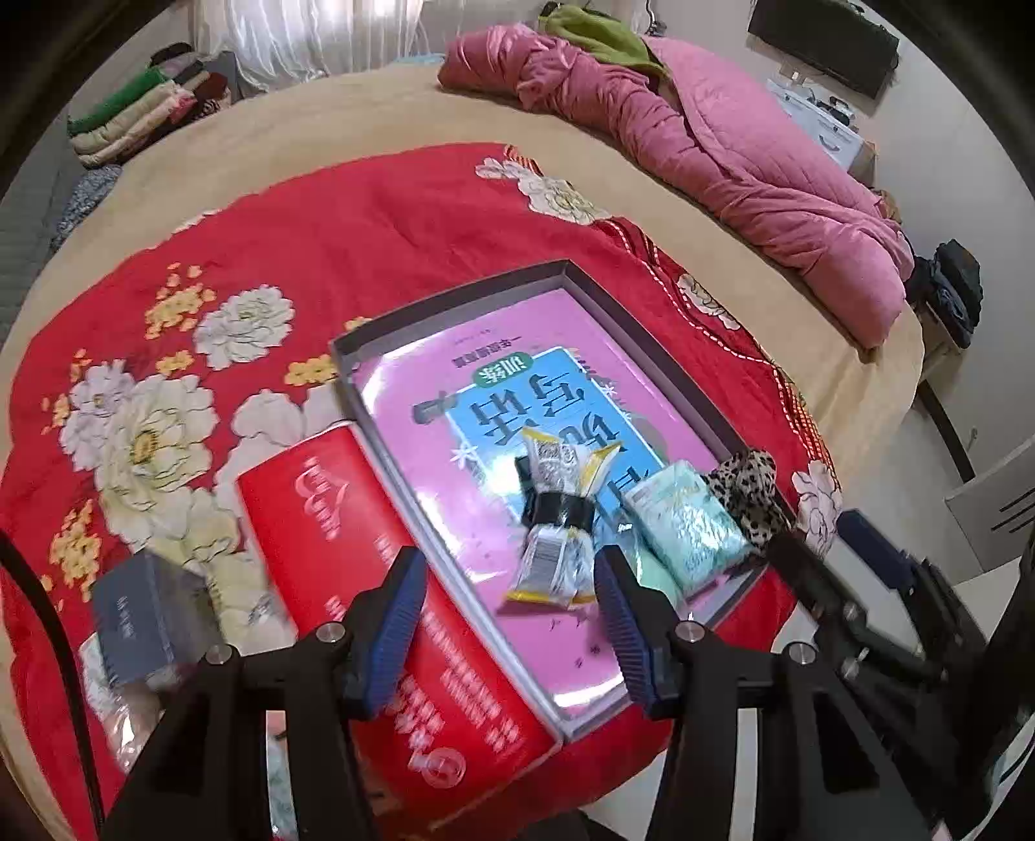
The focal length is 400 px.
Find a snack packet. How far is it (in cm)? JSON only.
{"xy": [555, 573], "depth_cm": 21.0}
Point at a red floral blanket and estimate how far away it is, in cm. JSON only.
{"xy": [332, 264], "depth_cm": 34.3}
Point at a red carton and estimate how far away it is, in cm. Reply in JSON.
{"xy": [454, 734], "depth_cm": 12.3}
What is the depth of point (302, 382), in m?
0.278
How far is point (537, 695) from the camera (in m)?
0.196
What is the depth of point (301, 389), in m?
0.272
